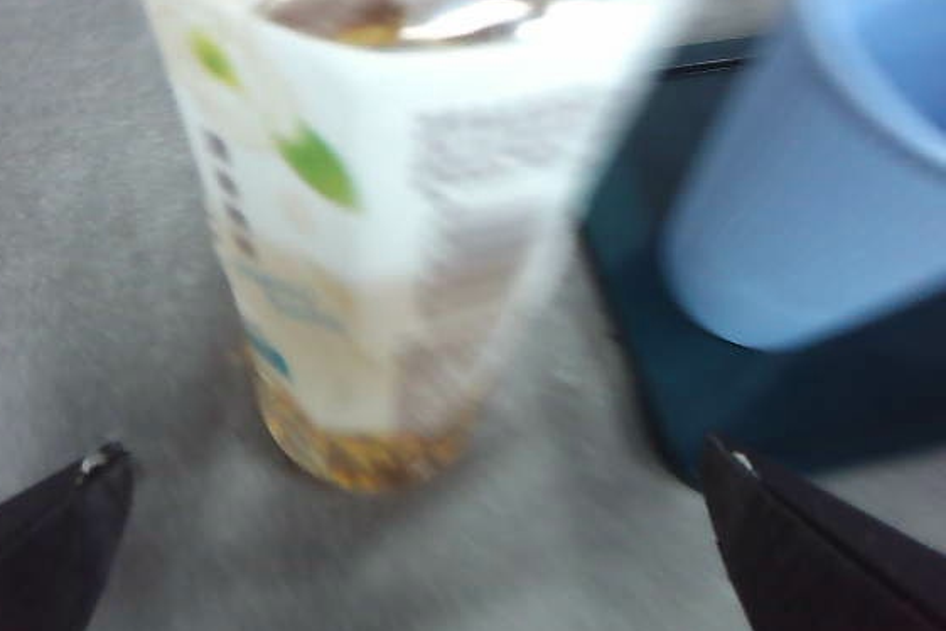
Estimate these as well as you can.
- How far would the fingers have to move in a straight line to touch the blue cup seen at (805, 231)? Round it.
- Around 5 in, I'd say.
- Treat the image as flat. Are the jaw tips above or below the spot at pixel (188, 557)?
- The jaw tips appear above the spot at pixel (188, 557) in the image.
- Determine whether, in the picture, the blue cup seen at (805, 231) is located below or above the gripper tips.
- The blue cup seen at (805, 231) appears above the gripper tips in the picture.
